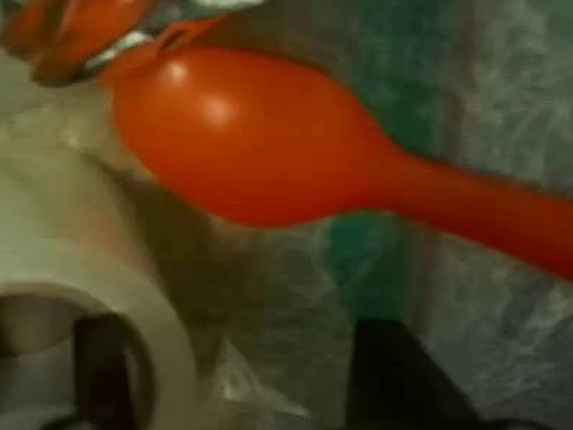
What's the range from the camera to pixel 107,255? Answer in a sentence.
Answer: It's about 17 centimetres away.
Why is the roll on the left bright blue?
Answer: It isn't; it's pale off-white.
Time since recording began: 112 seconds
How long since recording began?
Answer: It has been 112 seconds since recording began.
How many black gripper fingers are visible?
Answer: Two fingers
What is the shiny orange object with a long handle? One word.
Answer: Spoon
